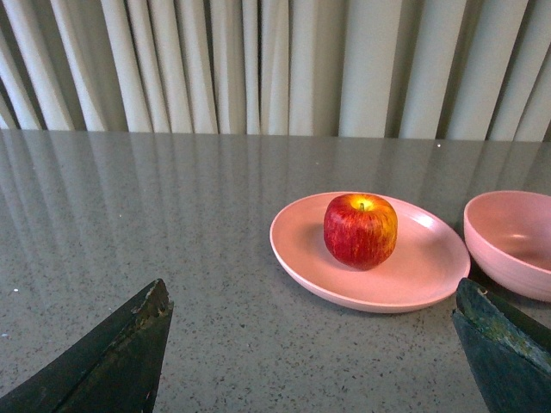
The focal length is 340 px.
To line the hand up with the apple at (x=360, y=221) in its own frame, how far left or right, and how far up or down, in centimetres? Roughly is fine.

7 centimetres right / 9 centimetres down

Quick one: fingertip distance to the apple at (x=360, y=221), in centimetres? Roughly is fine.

21 centimetres

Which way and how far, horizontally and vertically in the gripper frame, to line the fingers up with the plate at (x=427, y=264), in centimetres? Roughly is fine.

14 centimetres right / 15 centimetres down

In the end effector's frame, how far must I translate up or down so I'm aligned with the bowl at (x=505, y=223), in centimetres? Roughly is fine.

13 centimetres down

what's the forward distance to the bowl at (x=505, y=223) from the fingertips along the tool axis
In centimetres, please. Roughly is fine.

24 centimetres

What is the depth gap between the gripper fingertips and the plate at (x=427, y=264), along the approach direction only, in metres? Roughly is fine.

0.19 metres

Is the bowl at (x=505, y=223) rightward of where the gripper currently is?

yes

